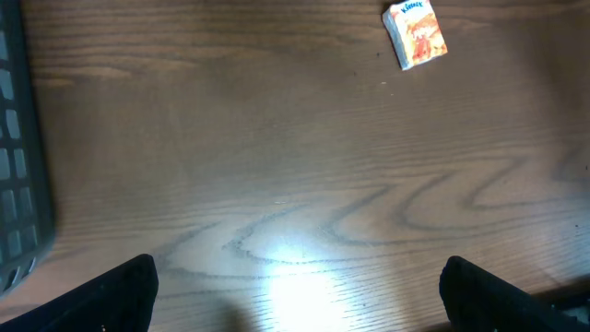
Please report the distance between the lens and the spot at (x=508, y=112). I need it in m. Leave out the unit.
0.39
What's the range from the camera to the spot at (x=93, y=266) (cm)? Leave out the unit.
33
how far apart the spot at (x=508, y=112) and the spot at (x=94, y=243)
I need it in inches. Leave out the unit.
21
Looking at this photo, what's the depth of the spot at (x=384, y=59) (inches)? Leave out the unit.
15
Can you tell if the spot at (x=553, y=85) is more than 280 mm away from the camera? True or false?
true
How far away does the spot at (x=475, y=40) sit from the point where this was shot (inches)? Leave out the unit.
15
